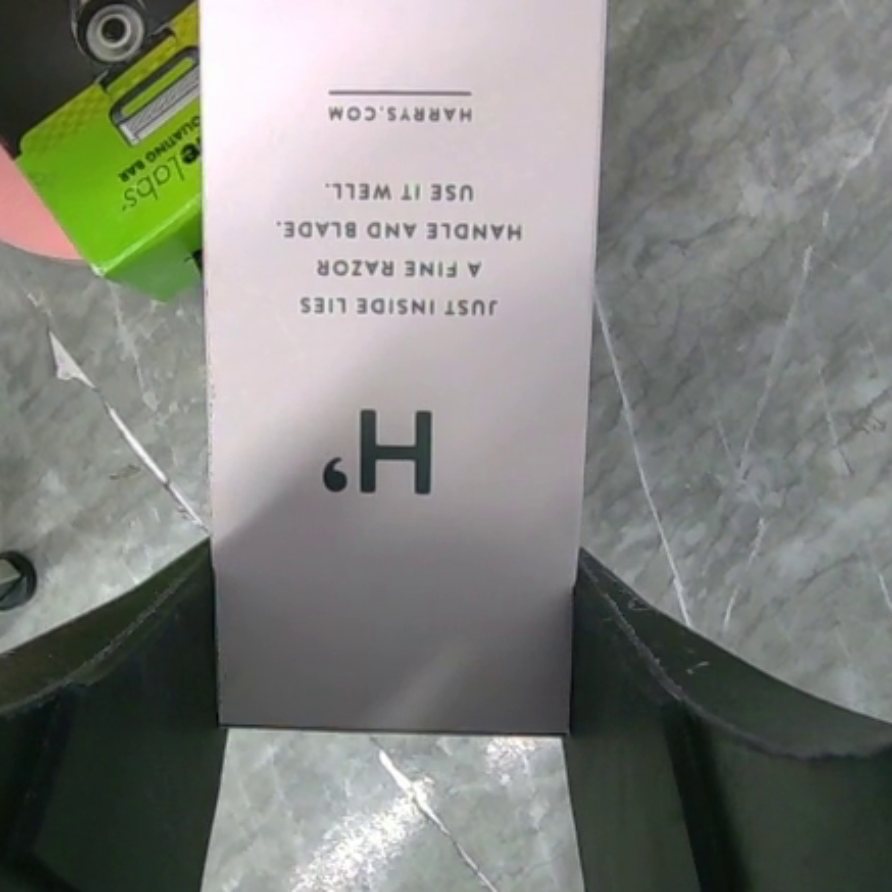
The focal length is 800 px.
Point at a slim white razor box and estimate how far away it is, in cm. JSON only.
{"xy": [397, 335], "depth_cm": 11.6}
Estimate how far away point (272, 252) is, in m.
0.12
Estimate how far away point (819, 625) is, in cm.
31.0
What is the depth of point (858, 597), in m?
0.31
